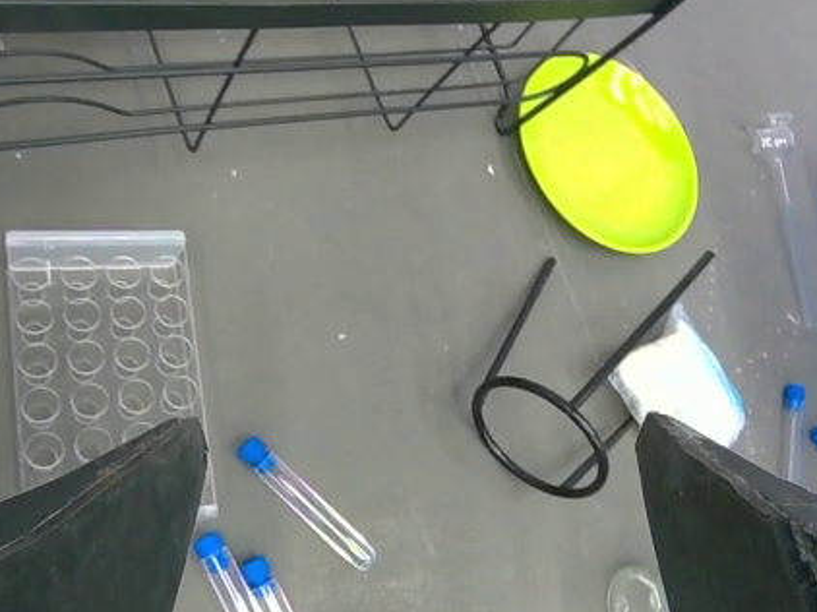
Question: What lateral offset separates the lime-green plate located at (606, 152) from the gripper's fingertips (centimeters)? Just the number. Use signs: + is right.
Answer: 13.3

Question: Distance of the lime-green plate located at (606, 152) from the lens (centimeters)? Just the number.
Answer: 53.4

